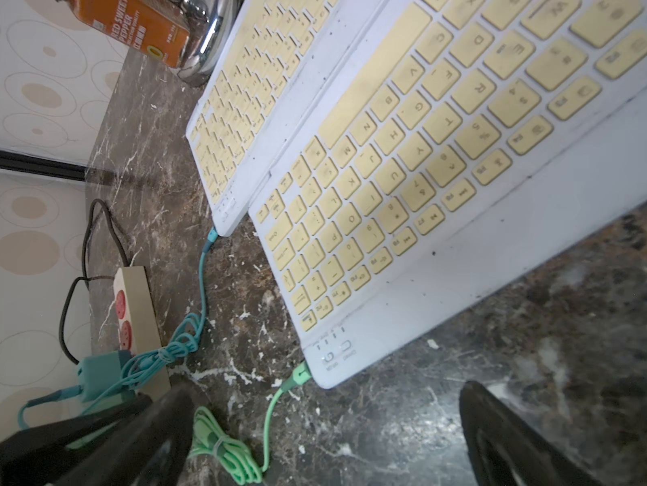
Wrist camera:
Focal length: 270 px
Prompt: how far past the teal adapter seen at (101, 371) is the spot at pixel (158, 138), depth-wise
Report lengths in m. Just the number.
Response: 0.090

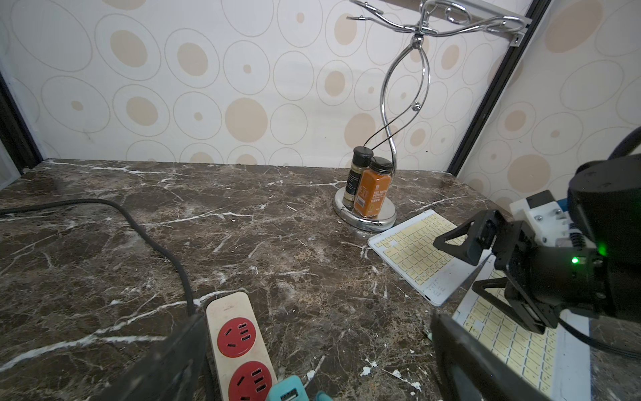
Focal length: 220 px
Prompt: how far past the spot at pixel (86, 387) is the spot at pixel (141, 83), depth-wise
Report lengths in m. Just the number.
Response: 0.275

